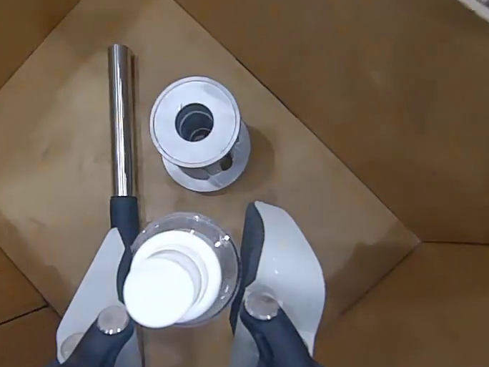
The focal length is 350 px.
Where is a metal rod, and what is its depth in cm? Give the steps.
Position in the image: (118, 54)
Endpoints: (119, 44), (125, 195)
Apparent size = √((125 - 119)² + (195 - 44)²) = 151 px
Real size ≈ 10.4 cm
Depth = focal length · real size / apparent size = 350 · 10.4 / 151 = 24.1 cm
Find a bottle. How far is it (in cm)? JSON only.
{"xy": [184, 270], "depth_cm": 8.8}
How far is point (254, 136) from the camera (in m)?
0.235
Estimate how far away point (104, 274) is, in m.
0.102
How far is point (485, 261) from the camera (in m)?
0.149
